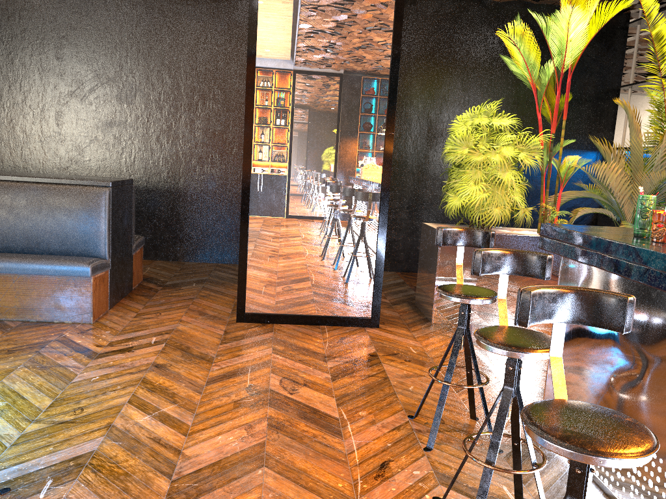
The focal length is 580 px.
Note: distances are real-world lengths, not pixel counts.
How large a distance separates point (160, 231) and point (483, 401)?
556 cm

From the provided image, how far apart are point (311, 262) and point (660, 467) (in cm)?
318

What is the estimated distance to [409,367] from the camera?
13.6 feet

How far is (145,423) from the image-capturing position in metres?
3.03

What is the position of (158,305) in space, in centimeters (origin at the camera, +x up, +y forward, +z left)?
(-52, 540, 163)

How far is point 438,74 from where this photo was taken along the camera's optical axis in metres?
7.53

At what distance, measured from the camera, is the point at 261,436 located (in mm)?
2978

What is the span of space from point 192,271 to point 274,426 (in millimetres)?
4216

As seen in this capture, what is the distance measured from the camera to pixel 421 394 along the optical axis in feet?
12.0

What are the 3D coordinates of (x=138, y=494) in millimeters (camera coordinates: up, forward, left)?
(-1022, 2407, 810)

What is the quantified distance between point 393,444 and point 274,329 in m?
2.06

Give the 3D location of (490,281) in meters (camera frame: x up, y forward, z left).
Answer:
(-0.29, 5.37, -1.47)

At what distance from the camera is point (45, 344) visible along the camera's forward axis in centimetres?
413

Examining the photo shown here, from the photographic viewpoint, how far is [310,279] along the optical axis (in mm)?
5016

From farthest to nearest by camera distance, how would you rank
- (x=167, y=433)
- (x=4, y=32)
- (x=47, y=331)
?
(x=4, y=32), (x=47, y=331), (x=167, y=433)

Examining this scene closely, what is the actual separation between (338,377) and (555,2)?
20.0 ft

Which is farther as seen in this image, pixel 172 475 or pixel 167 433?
pixel 167 433

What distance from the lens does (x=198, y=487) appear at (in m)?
2.48

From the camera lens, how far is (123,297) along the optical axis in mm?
5556

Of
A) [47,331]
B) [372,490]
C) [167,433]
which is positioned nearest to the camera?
[372,490]

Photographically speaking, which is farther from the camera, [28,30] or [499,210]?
[28,30]

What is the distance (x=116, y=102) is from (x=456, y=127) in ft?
14.2

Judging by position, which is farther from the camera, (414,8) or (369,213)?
(414,8)
